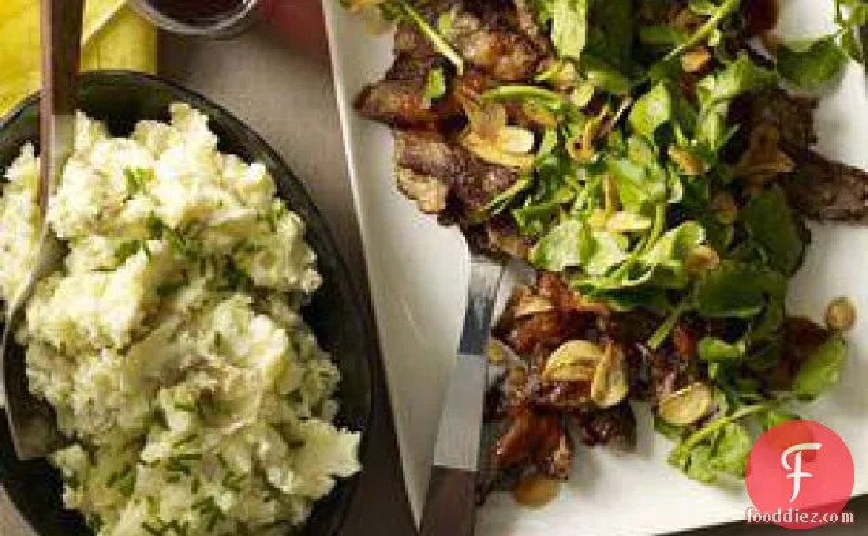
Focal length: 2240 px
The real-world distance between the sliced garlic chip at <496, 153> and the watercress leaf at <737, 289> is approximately 0.11 metres.
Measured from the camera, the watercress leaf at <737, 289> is 0.87 metres away.
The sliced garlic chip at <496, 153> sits 0.89 metres from the camera.
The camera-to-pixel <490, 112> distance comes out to 0.89 metres.
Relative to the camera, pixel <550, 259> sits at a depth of 0.87 metres.
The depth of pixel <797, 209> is 0.92 metres.
